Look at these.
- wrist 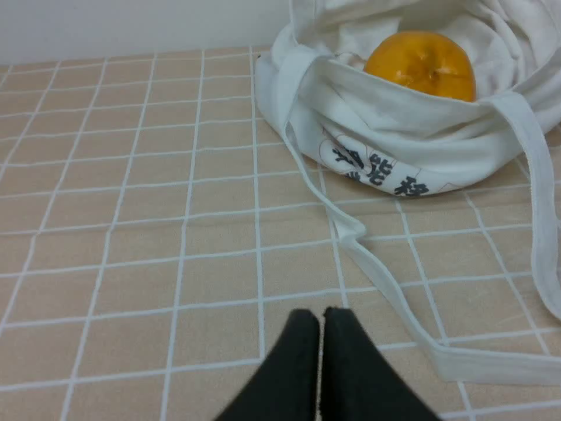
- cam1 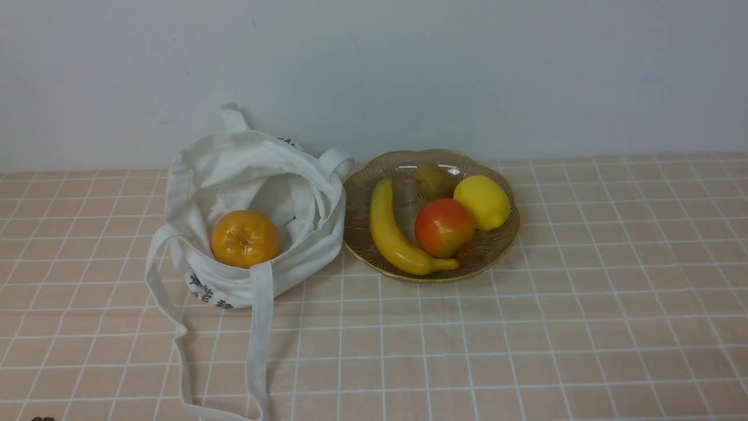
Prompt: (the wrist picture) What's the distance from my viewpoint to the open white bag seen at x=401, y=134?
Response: 329 millimeters

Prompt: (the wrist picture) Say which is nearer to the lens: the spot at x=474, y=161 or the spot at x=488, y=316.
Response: The spot at x=488, y=316

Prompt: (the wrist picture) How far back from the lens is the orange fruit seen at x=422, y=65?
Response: 346 millimeters

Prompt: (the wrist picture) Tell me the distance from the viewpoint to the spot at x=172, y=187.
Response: 377 millimeters

